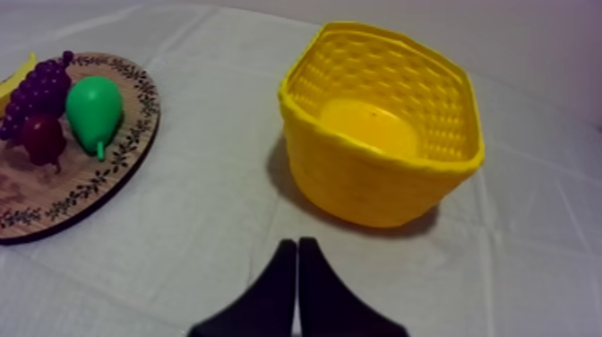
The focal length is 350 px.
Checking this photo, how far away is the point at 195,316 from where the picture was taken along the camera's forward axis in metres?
0.237

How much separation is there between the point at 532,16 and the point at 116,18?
2.524 ft

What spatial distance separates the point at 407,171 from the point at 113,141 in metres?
0.286

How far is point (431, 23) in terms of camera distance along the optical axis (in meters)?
0.575

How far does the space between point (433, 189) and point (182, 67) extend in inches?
14.13

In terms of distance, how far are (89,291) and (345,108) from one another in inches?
13.95

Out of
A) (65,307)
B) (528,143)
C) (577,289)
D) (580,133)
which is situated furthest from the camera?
(580,133)

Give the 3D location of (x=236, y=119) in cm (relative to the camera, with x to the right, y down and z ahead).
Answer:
(-8.6, -5.7, 38.9)

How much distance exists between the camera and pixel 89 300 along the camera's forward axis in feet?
0.722

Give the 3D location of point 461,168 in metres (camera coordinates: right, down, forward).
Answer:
(0.113, -0.001, 0.244)

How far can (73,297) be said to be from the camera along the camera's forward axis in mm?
217

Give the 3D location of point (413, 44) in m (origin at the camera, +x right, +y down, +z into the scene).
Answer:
(0.124, -0.152, 0.391)

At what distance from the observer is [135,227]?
27.4 cm

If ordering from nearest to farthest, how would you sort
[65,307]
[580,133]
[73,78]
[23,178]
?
[65,307]
[23,178]
[73,78]
[580,133]

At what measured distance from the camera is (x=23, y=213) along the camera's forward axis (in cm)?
24.1

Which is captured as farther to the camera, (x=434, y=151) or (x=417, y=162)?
(x=434, y=151)

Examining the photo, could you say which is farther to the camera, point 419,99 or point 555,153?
point 555,153

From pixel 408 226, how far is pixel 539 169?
290 millimetres

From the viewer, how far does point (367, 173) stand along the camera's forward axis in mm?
254

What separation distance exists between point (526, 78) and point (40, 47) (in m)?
0.920

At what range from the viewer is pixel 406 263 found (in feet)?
1.009

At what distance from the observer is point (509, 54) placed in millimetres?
585

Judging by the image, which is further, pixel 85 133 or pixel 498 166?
pixel 498 166
